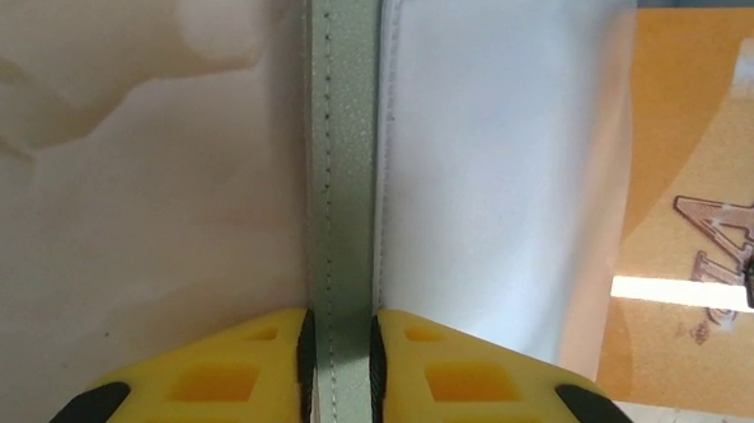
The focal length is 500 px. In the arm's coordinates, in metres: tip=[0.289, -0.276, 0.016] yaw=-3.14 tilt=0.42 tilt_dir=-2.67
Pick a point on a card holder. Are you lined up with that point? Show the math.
Card holder: at (345, 120)
Going straight down, the gripper lands at: (343, 332)
Gap right in the picture: about -0.002 m
Gap up in the picture: about 0.042 m
Picture right, in the arm's axes = (cos(yaw), sin(yaw)) = (cos(-3.14), sin(-3.14)) = (-1.000, -0.002)
Picture up, in the arm's axes = (-sin(yaw), cos(yaw)) = (0.002, -1.000)
Move = gap right * picture right + gap up * picture up = -0.002 * (-1.000, -0.002) + 0.042 * (0.002, -1.000) = (0.002, -0.042) m
Target = tip + move = (0.289, -0.276) + (0.002, -0.042) = (0.291, -0.318) m
Distance to move = sqrt(0.002^2 + (-0.042)^2) = 0.042 m
Lined up (within 0.02 m)? 0.042 >= 0.02, so no
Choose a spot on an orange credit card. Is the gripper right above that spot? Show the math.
Orange credit card: at (691, 120)
Going straight down, the gripper lands at: (343, 332)
Gap right in the picture: about 0.061 m
Gap up in the picture: about 0.040 m
Picture right, in the arm's axes = (cos(yaw), sin(yaw)) = (cos(-3.14), sin(-3.14)) = (-1.000, -0.002)
Picture up, in the arm's axes = (-sin(yaw), cos(yaw)) = (0.002, -1.000)
Move = gap right * picture right + gap up * picture up = 0.061 * (-1.000, -0.002) + 0.040 * (0.002, -1.000) = (-0.061, -0.040) m
Target = tip + move = (0.289, -0.276) + (-0.061, -0.040) = (0.228, -0.316) m
Distance to move = sqrt((-0.061)^2 + (-0.040)^2) = 0.073 m
Lined up (within 0.02 m)? 0.073 >= 0.02, so no
